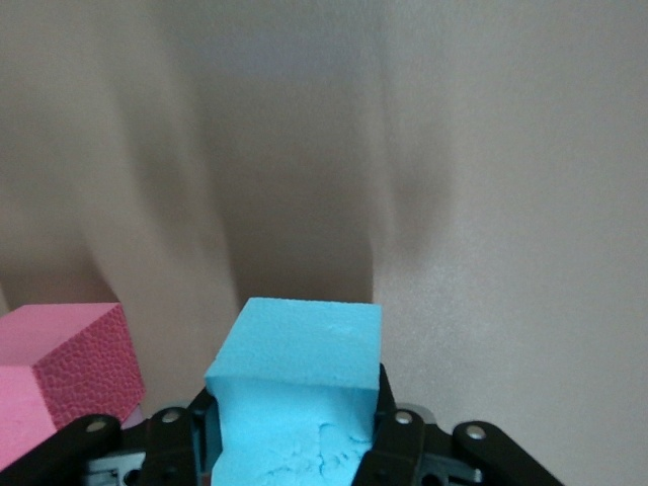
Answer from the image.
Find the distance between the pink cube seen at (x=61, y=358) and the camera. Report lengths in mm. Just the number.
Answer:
170
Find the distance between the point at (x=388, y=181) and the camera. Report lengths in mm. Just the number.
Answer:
175
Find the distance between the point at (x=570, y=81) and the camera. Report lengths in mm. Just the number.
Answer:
155
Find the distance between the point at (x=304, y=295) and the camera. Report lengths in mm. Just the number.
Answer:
197
